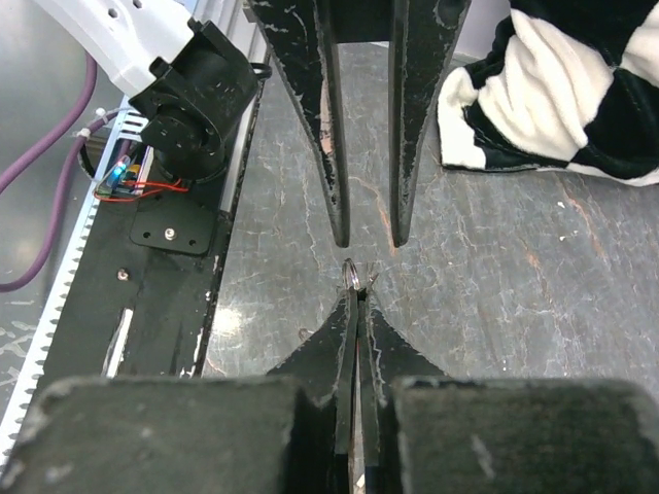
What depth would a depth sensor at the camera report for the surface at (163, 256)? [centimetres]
The surface at (163, 256) sits about 41.6 centimetres away.
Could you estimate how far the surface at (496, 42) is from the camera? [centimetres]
Its depth is about 51.3 centimetres.
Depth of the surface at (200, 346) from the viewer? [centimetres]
Looks like 39.6 centimetres.
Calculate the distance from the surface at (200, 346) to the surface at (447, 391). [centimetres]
My estimate is 39.1 centimetres.
